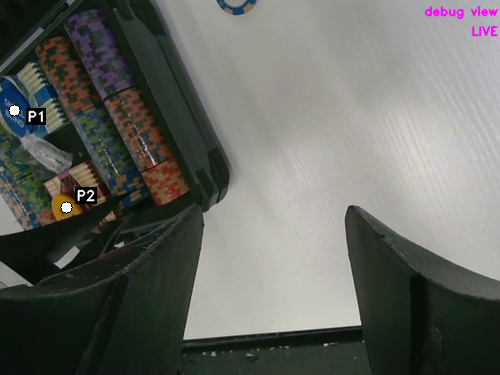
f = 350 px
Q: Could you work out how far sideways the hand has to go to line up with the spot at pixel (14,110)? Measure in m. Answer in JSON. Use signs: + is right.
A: {"right_m": -0.262}
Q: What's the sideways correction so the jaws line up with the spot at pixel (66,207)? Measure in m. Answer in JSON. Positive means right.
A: {"right_m": -0.224}
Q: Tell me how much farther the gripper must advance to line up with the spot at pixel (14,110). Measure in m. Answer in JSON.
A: {"value_m": 0.180}
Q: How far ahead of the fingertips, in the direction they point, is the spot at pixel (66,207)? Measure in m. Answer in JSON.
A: {"value_m": 0.119}
